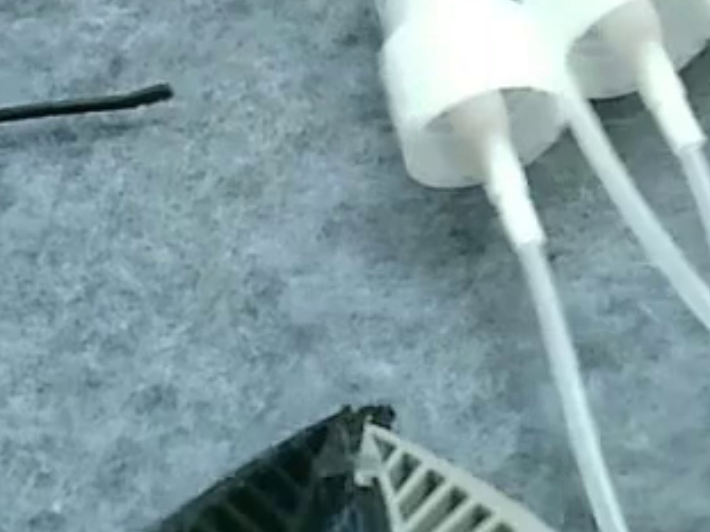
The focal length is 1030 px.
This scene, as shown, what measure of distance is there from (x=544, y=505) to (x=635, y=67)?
0.060 meters

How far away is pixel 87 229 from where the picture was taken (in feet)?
0.543

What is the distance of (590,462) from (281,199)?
0.061m

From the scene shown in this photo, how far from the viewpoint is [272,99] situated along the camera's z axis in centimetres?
16.5

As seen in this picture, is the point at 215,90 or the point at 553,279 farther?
the point at 215,90

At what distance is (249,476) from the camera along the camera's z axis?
0.120m

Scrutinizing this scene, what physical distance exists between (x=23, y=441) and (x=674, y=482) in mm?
95

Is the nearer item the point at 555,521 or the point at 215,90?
the point at 555,521

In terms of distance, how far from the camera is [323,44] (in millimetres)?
166

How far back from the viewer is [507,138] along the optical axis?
5.39 inches

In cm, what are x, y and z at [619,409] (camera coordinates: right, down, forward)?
(3.5, 1.9, 13.7)

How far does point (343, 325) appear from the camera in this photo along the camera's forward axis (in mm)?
150

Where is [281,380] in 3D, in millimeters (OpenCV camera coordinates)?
(-11, 17, 150)

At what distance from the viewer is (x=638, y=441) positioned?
0.443ft

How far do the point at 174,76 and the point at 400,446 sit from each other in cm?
7.9

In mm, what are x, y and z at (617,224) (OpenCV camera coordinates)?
(37, -6, 145)

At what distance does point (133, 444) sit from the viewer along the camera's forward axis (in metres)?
0.152

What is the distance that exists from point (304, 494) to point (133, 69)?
86mm

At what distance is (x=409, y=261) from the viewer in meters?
0.151
